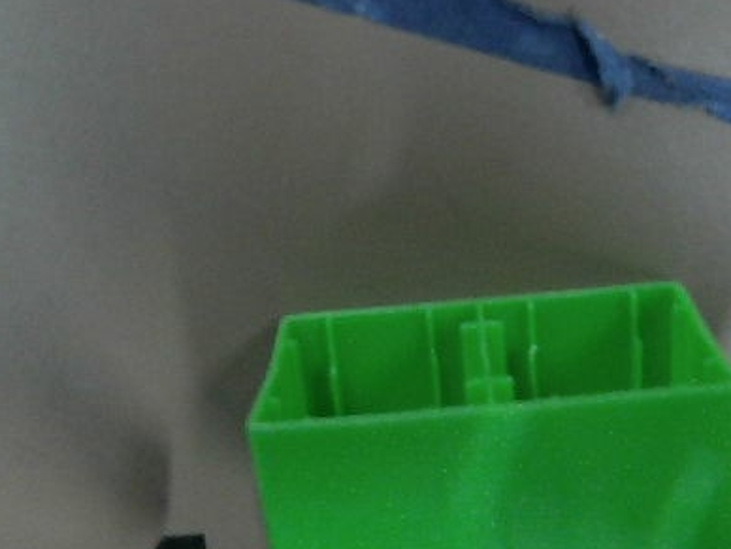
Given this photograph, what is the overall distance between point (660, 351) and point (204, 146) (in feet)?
0.245

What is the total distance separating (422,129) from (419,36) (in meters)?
0.013

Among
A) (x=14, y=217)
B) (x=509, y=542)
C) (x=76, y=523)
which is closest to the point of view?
(x=509, y=542)

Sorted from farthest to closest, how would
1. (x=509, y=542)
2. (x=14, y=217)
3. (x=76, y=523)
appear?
(x=76, y=523) > (x=14, y=217) > (x=509, y=542)

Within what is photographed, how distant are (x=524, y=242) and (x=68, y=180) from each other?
7.0 cm

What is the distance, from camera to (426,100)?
0.127m

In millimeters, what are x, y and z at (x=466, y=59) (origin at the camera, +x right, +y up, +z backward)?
(14, 31, -124)

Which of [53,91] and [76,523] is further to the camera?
[76,523]

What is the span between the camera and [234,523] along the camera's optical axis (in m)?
0.158

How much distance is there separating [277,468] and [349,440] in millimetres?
10

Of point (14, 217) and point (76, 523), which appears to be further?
point (76, 523)

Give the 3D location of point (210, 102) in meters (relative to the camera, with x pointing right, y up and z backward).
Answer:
(-0.023, 0.025, -0.129)

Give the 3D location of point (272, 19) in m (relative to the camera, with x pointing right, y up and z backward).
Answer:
(-0.013, 0.036, -0.124)

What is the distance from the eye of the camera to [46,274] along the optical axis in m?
0.141

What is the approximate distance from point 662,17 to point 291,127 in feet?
0.182

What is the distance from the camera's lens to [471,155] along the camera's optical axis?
0.129m

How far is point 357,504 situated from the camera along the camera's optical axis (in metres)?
0.114

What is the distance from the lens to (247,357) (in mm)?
145

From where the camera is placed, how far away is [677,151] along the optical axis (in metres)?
0.127

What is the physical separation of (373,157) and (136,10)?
0.040 metres

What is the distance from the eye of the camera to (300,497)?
11.4cm

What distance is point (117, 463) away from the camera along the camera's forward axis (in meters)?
0.154

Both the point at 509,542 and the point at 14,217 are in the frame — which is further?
the point at 14,217
